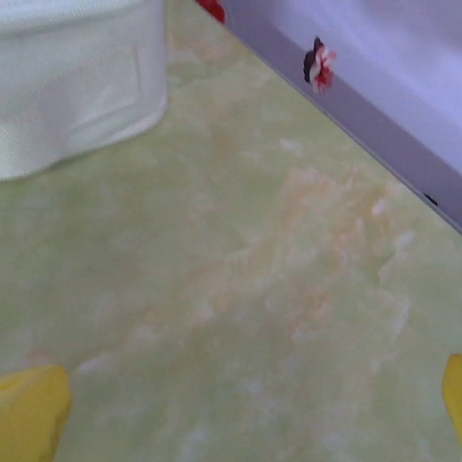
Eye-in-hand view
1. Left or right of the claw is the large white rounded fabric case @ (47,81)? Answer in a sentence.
Relative to the end effector, the large white rounded fabric case @ (47,81) falls on the left.
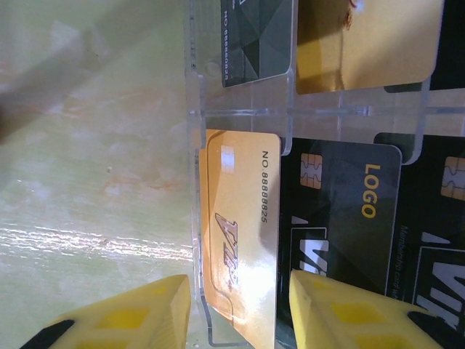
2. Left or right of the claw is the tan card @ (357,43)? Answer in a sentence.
Relative to the end effector, the tan card @ (357,43) falls on the right.
